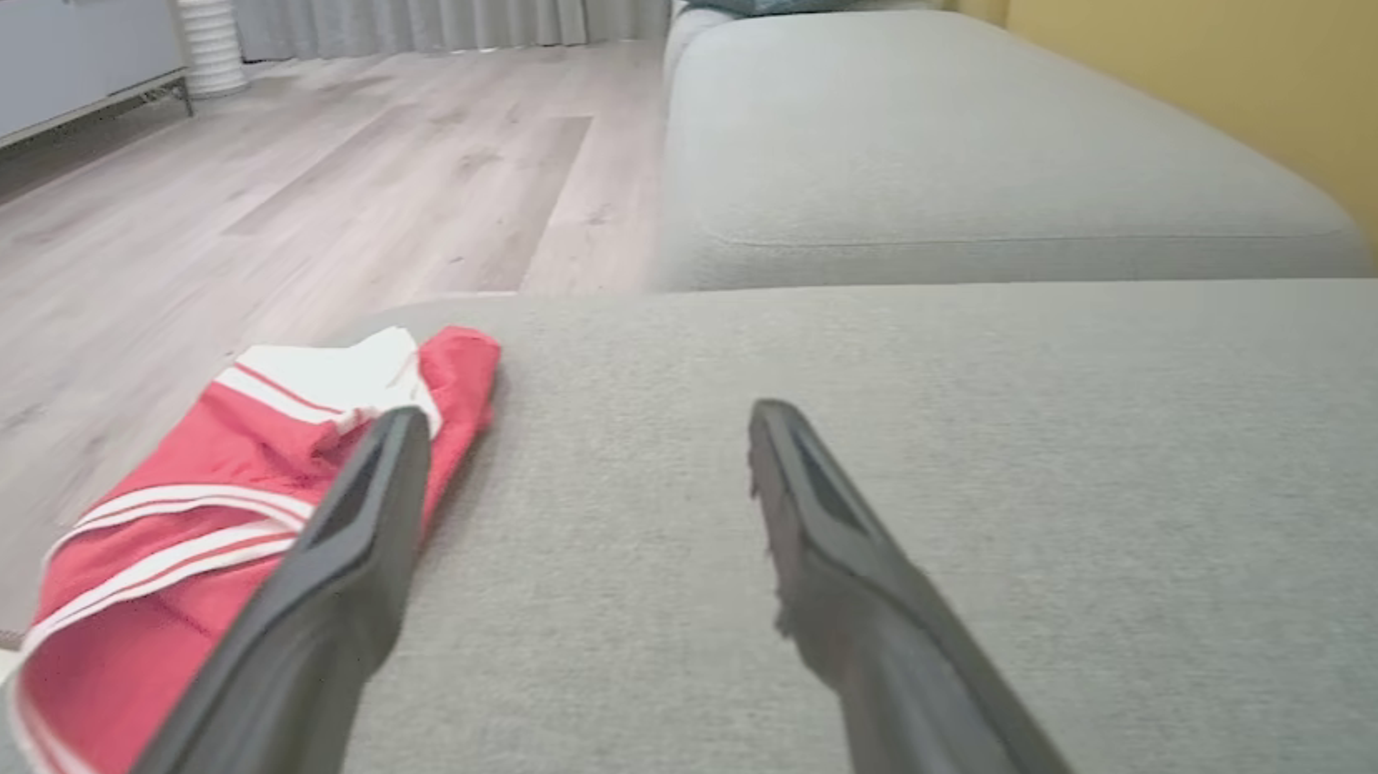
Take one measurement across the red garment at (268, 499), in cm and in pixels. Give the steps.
Real span ≈ 22.9 cm
Endpoints: (12, 723), (464, 330)
Span in pixels = √((464 - 12)² + (723 - 330)²) = 599 px
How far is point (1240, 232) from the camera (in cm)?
61.3
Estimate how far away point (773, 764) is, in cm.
22.6
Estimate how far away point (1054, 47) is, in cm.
129.0
